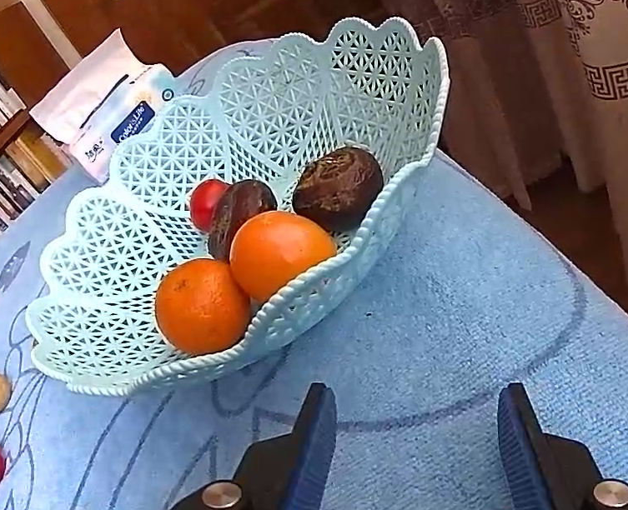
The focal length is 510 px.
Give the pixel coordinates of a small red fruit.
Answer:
(206, 202)

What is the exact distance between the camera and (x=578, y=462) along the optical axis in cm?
7.8

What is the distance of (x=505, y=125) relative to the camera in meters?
0.96

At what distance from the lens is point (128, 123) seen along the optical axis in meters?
0.47

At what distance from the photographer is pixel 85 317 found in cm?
23.0

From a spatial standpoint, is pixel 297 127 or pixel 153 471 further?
pixel 297 127

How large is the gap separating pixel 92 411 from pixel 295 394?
132 mm

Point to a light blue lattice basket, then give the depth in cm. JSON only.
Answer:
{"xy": [127, 258], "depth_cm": 26.8}

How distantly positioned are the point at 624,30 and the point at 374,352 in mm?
536

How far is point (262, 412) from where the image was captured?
6.94 inches

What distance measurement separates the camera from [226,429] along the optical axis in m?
0.18

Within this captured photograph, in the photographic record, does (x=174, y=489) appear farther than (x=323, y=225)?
No

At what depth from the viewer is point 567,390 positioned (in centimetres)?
11.9

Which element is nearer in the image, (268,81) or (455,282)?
(455,282)

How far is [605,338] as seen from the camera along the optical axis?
12.6 centimetres

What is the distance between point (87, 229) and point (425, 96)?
0.19 m

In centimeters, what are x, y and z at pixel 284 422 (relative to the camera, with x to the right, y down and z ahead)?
(-1.1, 5.6, 16.8)

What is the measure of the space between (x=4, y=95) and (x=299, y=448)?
4.576 feet

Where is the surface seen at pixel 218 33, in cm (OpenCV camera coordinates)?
(-26.9, -57.7, 125.1)
